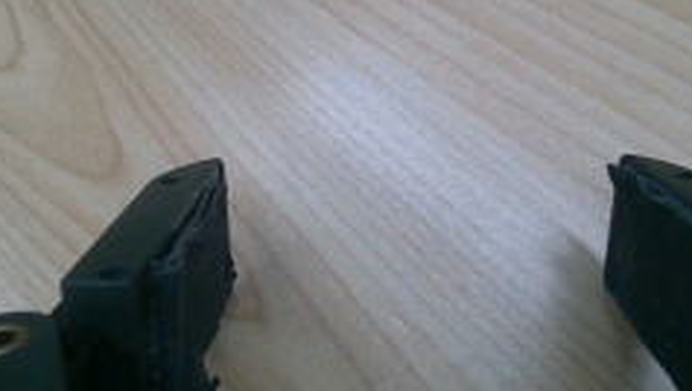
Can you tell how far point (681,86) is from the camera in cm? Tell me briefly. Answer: About 12.4 cm.
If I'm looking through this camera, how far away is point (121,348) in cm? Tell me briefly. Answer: About 6.4 cm from the camera.
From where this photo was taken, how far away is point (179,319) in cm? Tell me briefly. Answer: Around 6.8 cm.
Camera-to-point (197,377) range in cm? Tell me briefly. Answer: 7.5 cm, roughly.
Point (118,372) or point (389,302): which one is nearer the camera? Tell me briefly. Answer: Going with point (118,372).
